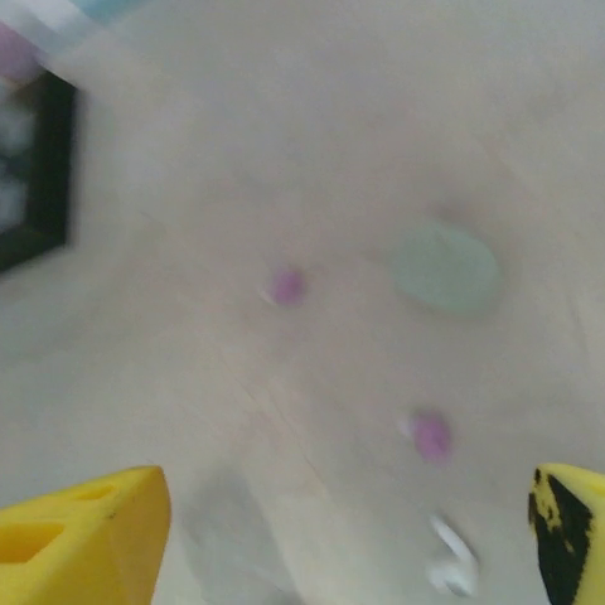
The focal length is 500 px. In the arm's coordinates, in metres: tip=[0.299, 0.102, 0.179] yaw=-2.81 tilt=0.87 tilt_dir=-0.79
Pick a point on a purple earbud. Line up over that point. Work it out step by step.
Purple earbud: at (431, 435)
Where the gripper would land: (506, 469)
Offset right in the picture ≈ -0.033 m
Offset up in the picture ≈ 0.017 m
Picture right, in the arm's axes = (cos(yaw), sin(yaw)) = (cos(-2.81), sin(-2.81)) = (-0.946, -0.326)
Picture up, in the arm's axes = (-sin(yaw), cos(yaw)) = (0.326, -0.946)
Move = offset right × picture right + offset up × picture up = -0.033 × (-0.946, -0.326) + 0.017 × (0.326, -0.946) = (0.037, -0.005) m
New position = tip + move = (0.299, 0.102) + (0.037, -0.005) = (0.336, 0.097) m
Distance to move = √(0.037² + (-0.005)²) = 0.037 m
Lined up to begin with (within 0.02 m)? 0.037 ≥ 0.02, so no
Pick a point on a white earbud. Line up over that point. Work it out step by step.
White earbud: at (453, 570)
Where the gripper would land: (506, 469)
Offset right in the picture ≈ -0.030 m
Offset up in the picture ≈ -0.046 m
Picture right, in the arm's axes = (cos(yaw), sin(yaw)) = (cos(-2.81), sin(-2.81)) = (-0.946, -0.326)
Picture up, in the arm's axes = (-sin(yaw), cos(yaw)) = (0.326, -0.946)
Move = offset right × picture right + offset up × picture up = -0.030 × (-0.946, -0.326) + (-0.046) × (0.326, -0.946) = (0.013, 0.053) m
New position = tip + move = (0.299, 0.102) + (0.013, 0.053) = (0.312, 0.155) m
Distance to move = √(0.013² + 0.053²) = 0.055 m
Lined up to begin with (within 0.02 m)? 0.055 ≥ 0.02, so no
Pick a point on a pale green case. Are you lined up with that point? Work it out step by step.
Pale green case: at (446, 267)
Where the gripper would land: (506, 469)
Offset right in the picture ≈ -0.015 m
Offset up in the picture ≈ 0.096 m
Picture right, in the arm's axes = (cos(yaw), sin(yaw)) = (cos(-2.81), sin(-2.81)) = (-0.946, -0.326)
Picture up, in the arm's axes = (-sin(yaw), cos(yaw)) = (0.326, -0.946)
Move = offset right × picture right + offset up × picture up = -0.015 × (-0.946, -0.326) + 0.096 × (0.326, -0.946) = (0.045, -0.086) m
New position = tip + move = (0.299, 0.102) + (0.045, -0.086) = (0.344, 0.016) m
Distance to move = √(0.045² + (-0.086)²) = 0.097 m
Lined up (within 0.02 m)? 0.097 ≥ 0.02, so no
